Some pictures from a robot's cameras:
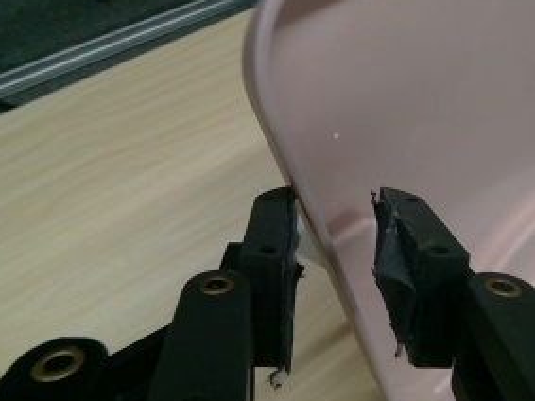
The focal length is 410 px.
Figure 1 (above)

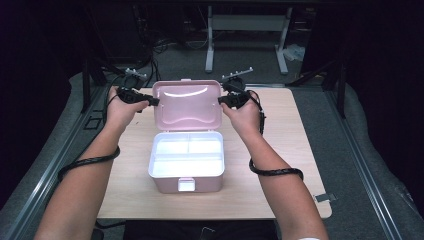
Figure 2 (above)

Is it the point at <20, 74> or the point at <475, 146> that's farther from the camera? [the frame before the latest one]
The point at <20, 74>
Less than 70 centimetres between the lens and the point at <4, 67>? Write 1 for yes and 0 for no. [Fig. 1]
0
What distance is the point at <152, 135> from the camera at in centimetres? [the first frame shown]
36.3 centimetres
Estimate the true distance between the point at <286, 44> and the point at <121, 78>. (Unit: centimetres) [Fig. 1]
30.2 centimetres
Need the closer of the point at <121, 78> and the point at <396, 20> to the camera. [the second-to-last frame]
The point at <396, 20>
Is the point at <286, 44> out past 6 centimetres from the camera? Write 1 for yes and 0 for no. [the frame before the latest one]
1
